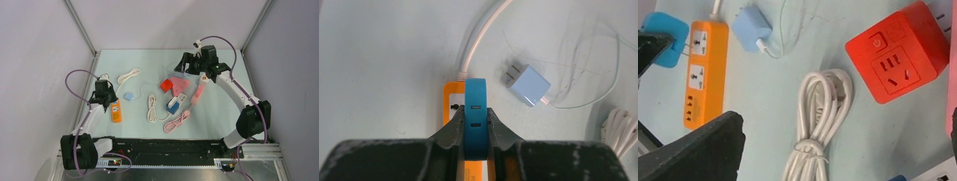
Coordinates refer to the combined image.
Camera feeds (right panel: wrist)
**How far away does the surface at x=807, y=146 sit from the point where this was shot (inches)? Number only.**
17.0

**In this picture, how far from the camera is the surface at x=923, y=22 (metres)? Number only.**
0.291

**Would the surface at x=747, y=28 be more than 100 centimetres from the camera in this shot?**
no

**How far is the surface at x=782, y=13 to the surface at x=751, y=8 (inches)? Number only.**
1.8

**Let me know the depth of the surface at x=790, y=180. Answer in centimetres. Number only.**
46.0

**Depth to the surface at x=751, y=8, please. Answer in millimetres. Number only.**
510

